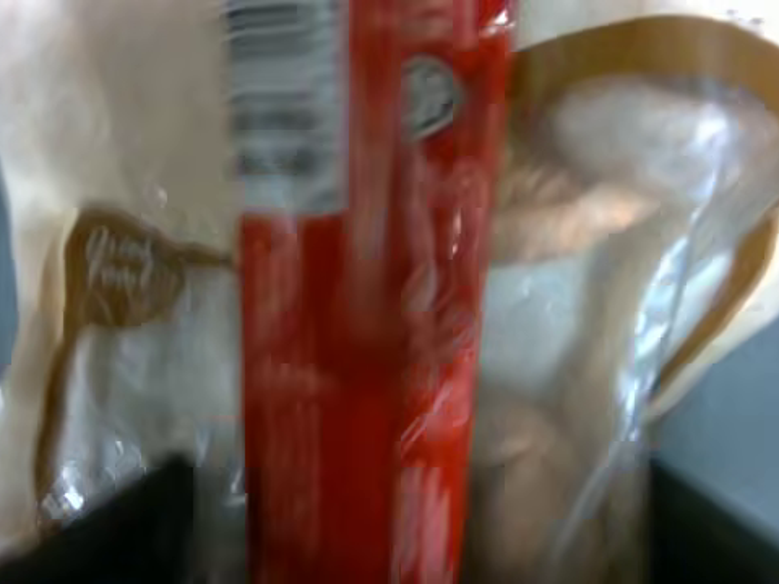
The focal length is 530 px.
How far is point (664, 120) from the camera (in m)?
0.08
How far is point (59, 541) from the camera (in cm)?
6.3
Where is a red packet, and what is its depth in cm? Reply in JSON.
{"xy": [370, 75], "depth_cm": 5.8}
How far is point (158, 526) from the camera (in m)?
0.07
